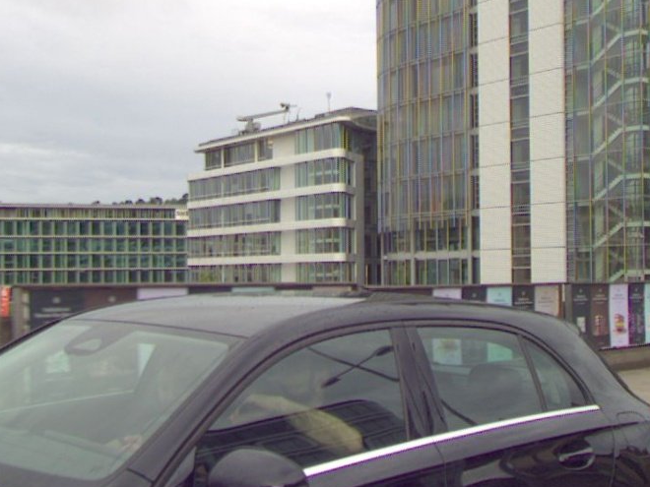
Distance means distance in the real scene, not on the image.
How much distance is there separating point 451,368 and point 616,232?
79533 millimetres

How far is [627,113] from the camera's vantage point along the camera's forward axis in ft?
261

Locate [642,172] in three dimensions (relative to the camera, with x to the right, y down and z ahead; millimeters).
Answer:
(24470, -5269, 78607)

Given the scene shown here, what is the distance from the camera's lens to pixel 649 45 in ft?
259

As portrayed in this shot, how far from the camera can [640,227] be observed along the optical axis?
71638 millimetres

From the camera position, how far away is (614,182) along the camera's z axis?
8057 cm

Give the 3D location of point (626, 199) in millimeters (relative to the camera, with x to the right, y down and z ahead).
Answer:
(23453, -3320, 79063)

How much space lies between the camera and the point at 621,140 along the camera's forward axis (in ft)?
267

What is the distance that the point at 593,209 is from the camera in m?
81.5

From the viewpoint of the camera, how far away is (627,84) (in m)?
79.5

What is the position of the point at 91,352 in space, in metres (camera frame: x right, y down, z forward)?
(-0.92, 0.41, 3.75)

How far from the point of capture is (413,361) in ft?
16.4

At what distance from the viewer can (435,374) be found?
172 inches

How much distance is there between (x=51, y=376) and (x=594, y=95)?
270 feet

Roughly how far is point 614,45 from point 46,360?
8258cm
